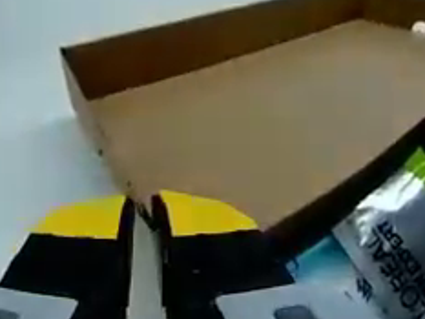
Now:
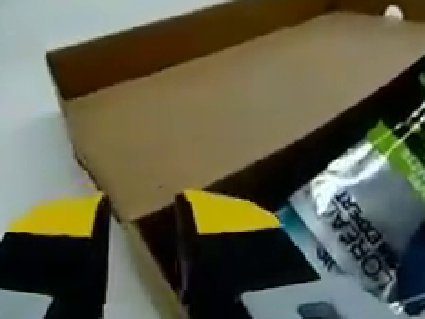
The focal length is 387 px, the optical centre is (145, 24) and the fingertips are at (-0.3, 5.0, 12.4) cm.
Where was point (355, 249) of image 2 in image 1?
[394, 280]
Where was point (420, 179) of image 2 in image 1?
out of view
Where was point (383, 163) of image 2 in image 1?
[422, 191]
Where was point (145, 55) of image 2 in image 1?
[168, 56]
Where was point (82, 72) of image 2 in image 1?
[103, 70]
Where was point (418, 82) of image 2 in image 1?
out of view
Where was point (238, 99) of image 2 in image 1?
[267, 109]
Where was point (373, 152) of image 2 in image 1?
[412, 180]
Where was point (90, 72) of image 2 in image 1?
[111, 70]
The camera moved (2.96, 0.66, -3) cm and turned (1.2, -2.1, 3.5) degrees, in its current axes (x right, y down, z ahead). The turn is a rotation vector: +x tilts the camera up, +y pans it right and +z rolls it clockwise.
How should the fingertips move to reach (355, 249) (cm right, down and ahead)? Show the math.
Same point in image 1: (394, 280)
Lens distortion: too large to triangulate
Depth: about 16.0 cm
Right of the camera: about 11.3 cm
Down from the camera: about 12.2 cm
From the fingertips = (right, down, depth) - fingertips = (11.3, 12.2, 16.0) - (-0.3, 5.0, 12.4) = (11.6, 7.2, 3.6) cm
Between the fingers? no
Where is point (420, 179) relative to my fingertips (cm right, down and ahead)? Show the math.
Same point in image 1: out of view, so can't triangulate
Depth: about 17.2 cm
Right of the camera: about 16.3 cm
Down from the camera: about 9.2 cm
From the fingertips = (right, down, depth) - fingertips = (16.3, 9.2, 17.2) - (-0.3, 5.0, 12.4) = (16.6, 4.2, 4.8) cm
Between the fingers? no
